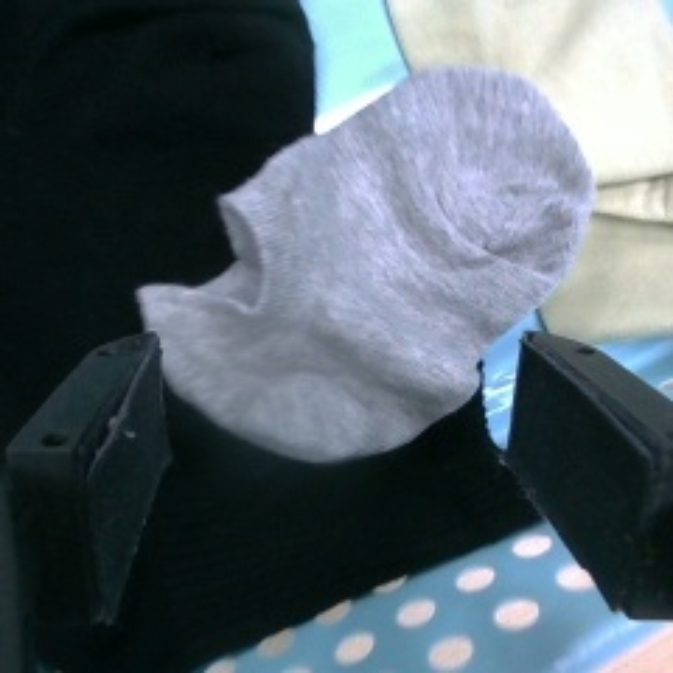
> A sideways reach starts at the soft grey knitted sock at (405,222) and ends at the beige sock at (663,281). Which image direction is that, left or right?
A) left
B) right
B) right
> A hand sweeping in sideways from the right side of the frame would come level with which one first, the soft grey knitted sock at (405,222) or the beige sock at (663,281)?
A) the beige sock
B) the soft grey knitted sock
A) the beige sock
